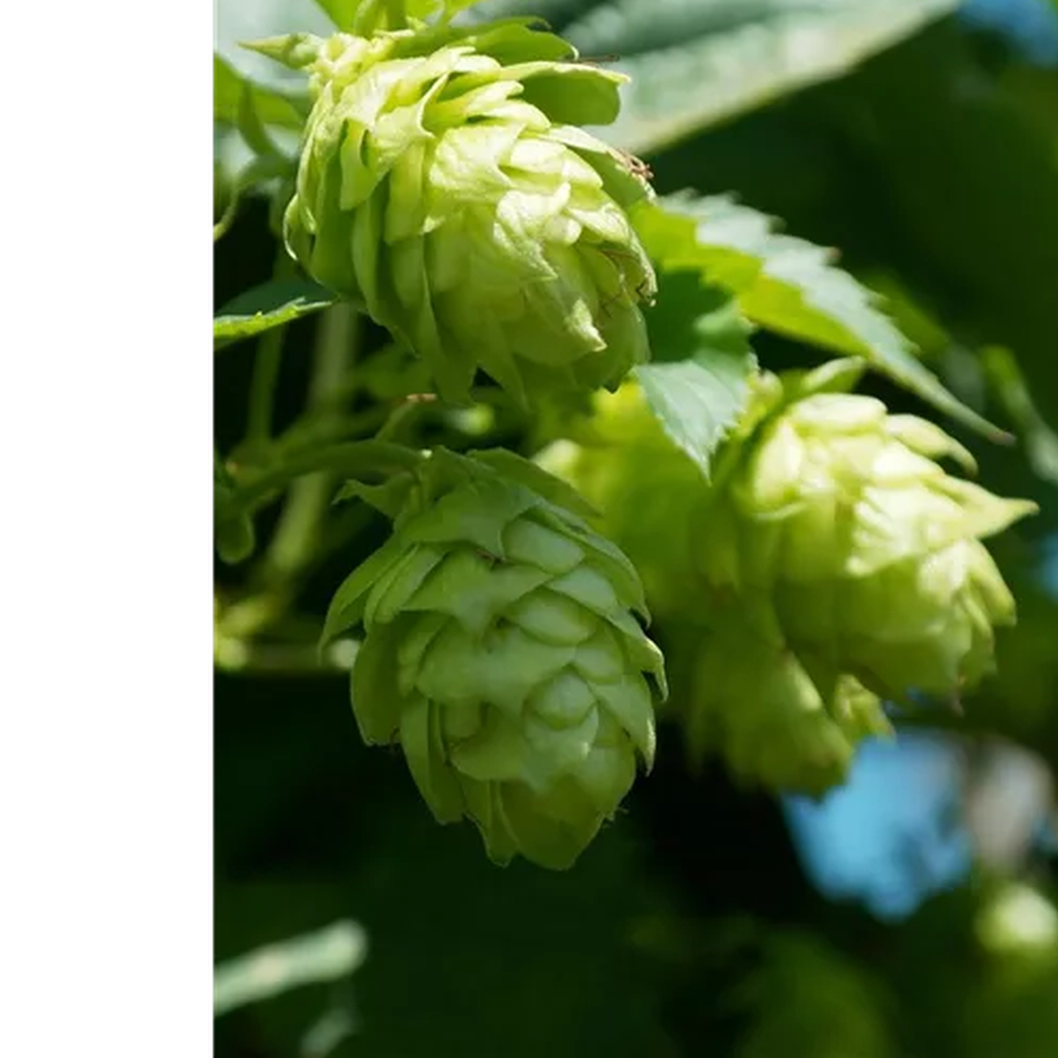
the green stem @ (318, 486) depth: 0.313 m
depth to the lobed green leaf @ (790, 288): 0.266 m
